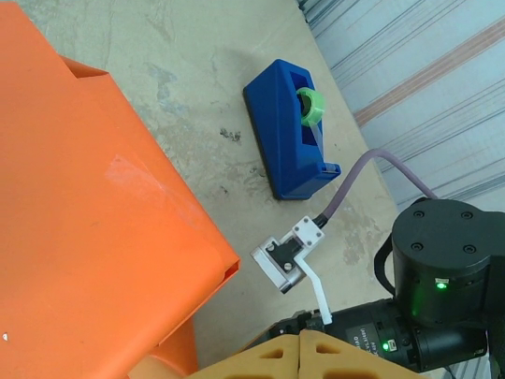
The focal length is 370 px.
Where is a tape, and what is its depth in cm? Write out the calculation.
Location: (312, 100)
Edges: (309, 88), (314, 124)
Size in the image = √((314 - 309)² + (124 - 88)²) = 36 px
True size ≈ 4.1 cm
Depth = focal length × true size / size in the image = 370 × 4.1 / 36 = 42.1 cm
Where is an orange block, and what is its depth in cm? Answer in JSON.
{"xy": [113, 253], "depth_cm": 19.9}
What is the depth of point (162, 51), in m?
0.382
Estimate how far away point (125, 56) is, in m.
0.345
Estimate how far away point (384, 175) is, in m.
0.750
